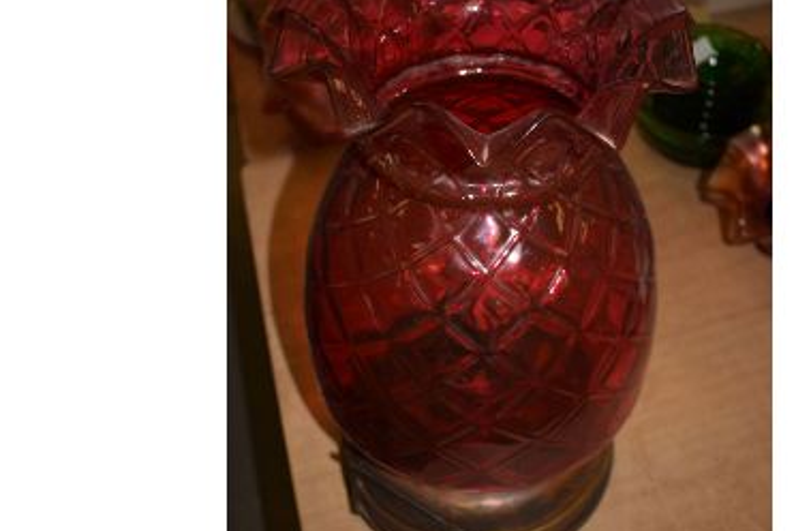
Judging by eye, the green glass vessel located at (713,97) is 106 centimetres from the camera.
A straight line from the red glass vase located at (480,215) to the brass lamp base located at (476,510) would be 19 centimetres long.
Along the camera's viewing axis, the red glass vase is 69 centimetres out.
The distance of the surface at (737,101) from the green glass vessel located at (713,97) is about 2 centimetres.
